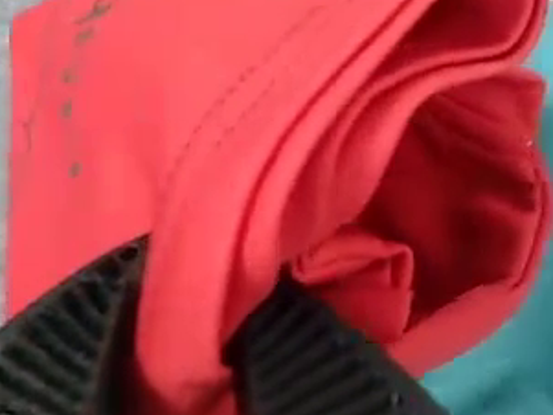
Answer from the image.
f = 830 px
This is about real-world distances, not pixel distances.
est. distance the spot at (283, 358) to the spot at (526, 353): 15.3 centimeters
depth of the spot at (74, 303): 11.2 centimeters
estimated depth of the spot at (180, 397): 12.1 centimeters
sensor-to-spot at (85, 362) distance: 10.2 centimeters
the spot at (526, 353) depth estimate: 24.4 centimeters
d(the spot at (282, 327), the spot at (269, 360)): 0.7 centimeters
